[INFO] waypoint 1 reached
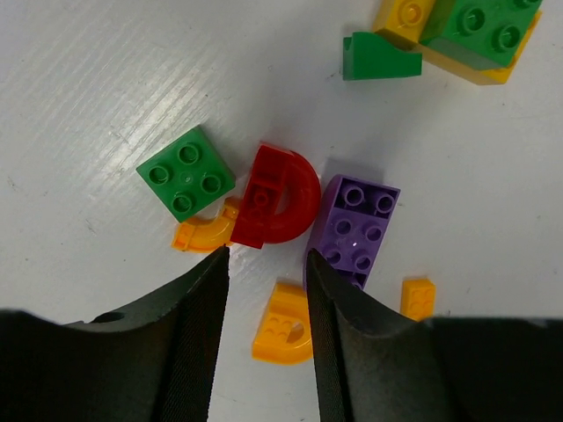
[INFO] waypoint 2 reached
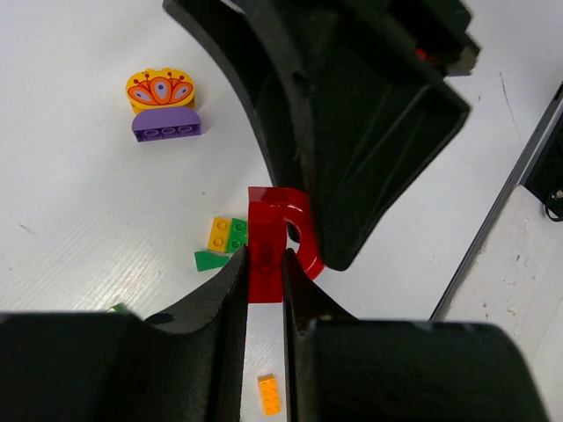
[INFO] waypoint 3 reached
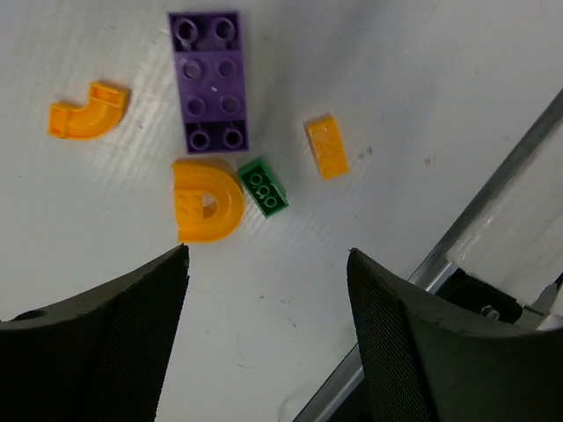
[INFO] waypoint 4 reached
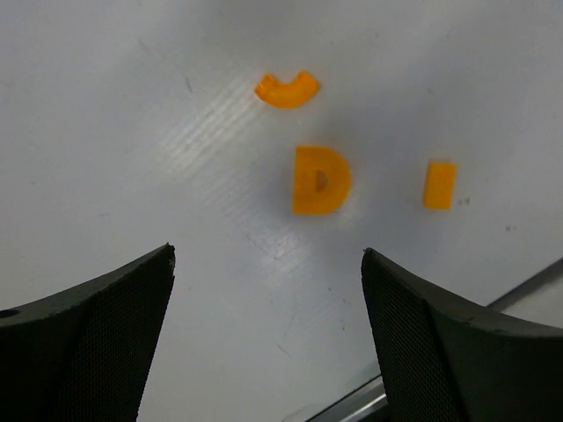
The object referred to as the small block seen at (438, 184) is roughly 33mm long.
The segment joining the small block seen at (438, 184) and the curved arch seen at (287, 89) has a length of 122mm.
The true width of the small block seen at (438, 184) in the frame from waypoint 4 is 19mm.
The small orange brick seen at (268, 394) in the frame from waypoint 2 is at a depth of 328mm.
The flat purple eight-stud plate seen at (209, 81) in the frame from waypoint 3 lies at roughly 160mm from the camera.
